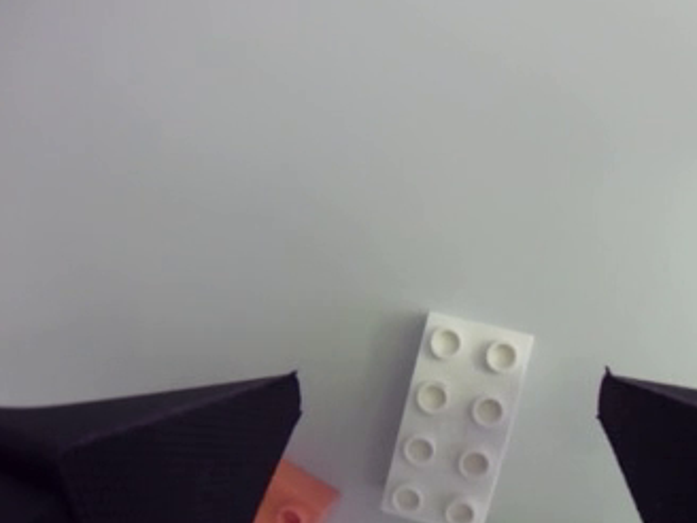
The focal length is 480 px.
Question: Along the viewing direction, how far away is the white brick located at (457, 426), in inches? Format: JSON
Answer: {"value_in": 5.4}

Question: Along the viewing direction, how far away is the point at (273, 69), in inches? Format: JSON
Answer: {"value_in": 7.4}

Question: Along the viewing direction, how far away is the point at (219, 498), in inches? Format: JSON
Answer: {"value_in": 3.2}

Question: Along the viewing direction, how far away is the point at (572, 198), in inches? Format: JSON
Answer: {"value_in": 5.8}

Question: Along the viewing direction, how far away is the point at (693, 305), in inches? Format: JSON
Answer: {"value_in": 5.1}

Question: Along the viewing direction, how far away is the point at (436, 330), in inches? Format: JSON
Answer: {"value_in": 5.6}

